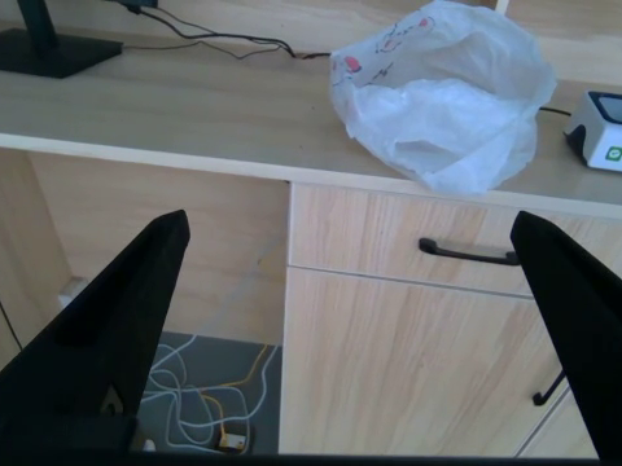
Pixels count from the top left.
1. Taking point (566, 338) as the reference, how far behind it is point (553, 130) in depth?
About 52.0 centimetres
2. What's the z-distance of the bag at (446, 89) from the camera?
About 41.8 centimetres
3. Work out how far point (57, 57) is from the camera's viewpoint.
About 72.0 centimetres
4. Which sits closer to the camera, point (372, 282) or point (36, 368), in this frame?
Point (36, 368)
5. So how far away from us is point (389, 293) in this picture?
About 58.0 centimetres
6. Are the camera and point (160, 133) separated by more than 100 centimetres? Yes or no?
No
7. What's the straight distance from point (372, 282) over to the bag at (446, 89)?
About 26.3 centimetres
